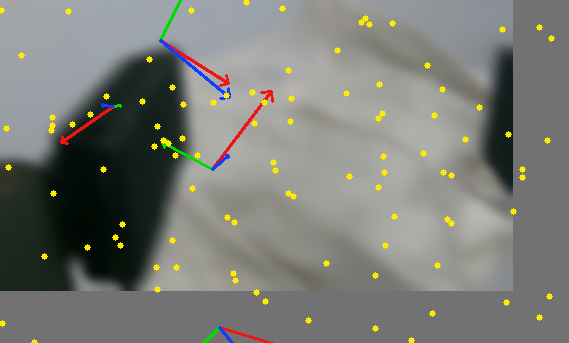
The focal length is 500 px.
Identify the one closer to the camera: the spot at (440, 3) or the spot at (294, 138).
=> the spot at (294, 138)
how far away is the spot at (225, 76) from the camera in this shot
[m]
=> 0.311 metres
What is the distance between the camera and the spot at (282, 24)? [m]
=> 0.338 metres
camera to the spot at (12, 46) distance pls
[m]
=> 0.319 metres
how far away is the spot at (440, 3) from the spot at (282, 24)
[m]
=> 0.123 metres
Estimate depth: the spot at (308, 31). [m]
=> 0.335 metres
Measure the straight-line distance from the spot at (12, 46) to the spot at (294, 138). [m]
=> 0.184 metres
